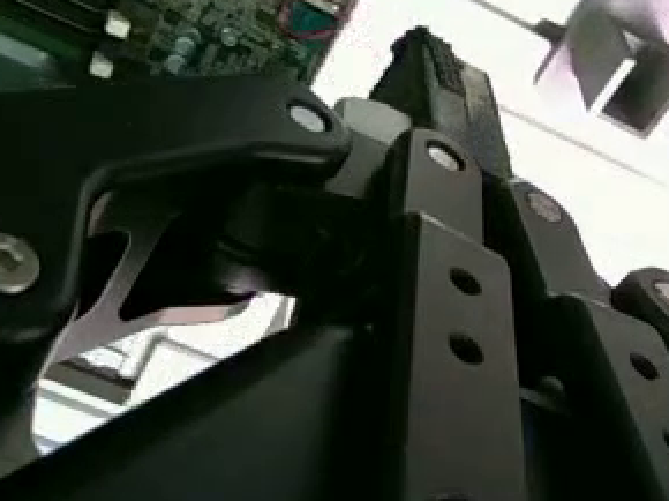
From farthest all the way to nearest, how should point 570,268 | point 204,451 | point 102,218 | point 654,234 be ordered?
point 654,234 → point 570,268 → point 102,218 → point 204,451

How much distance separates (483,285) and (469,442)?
0.082ft

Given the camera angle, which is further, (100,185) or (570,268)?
(570,268)

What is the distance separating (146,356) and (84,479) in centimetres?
20.9

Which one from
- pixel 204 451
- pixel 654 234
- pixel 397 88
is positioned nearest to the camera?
pixel 204 451

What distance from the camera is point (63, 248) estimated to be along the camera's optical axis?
0.266 feet

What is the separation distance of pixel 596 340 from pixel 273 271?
4.0 centimetres

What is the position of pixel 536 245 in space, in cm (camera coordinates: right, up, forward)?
(2.6, 0.1, 11.7)

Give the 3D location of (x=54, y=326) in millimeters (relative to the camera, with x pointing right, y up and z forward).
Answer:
(-23, -6, 76)

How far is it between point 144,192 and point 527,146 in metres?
0.336

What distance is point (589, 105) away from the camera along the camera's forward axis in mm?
352

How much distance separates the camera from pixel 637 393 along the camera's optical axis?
9.1 centimetres

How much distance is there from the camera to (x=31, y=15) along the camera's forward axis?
0.365 metres

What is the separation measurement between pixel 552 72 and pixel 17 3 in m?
0.223

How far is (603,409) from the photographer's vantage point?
9.0 centimetres

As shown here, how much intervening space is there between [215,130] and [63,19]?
0.946ft

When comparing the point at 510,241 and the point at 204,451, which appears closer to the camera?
the point at 204,451

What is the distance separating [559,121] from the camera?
0.404 m

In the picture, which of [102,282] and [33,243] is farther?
[102,282]

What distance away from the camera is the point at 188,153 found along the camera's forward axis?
0.100 m

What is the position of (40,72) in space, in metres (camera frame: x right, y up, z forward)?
(-0.120, 0.073, 0.372)

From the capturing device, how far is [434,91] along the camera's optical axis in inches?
5.65

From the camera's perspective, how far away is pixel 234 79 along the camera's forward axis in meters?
0.115
